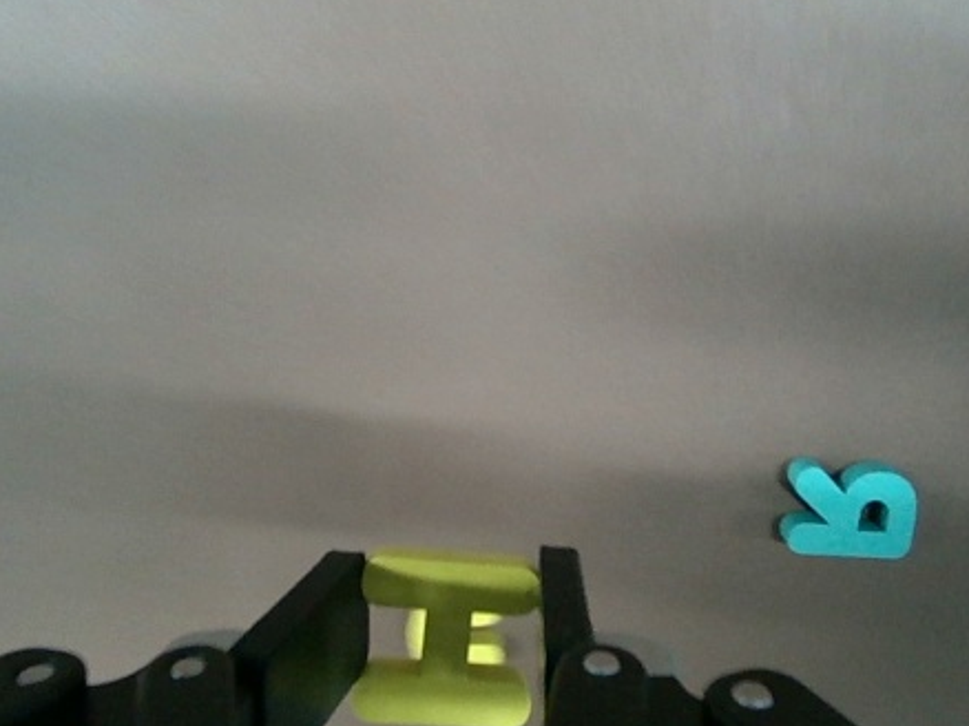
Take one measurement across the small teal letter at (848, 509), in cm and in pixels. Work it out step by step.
Real span ≈ 2.4 cm
Edges: (845, 556), (851, 466)
Apparent span = √((851 − 845)² + (556 − 466)²) = 90 px
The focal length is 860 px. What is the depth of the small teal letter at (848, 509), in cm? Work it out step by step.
Distance = focal length × real span / apparent span = 860 × 2.4 / 90 = 22.9 cm
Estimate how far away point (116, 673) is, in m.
0.25
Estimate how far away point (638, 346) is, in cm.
22.7
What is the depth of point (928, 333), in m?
0.23
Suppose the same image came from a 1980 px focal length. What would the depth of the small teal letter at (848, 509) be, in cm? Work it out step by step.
Distance = focal length × real span / apparent span = 1980 × 2.4 / 90 = 52.8 cm
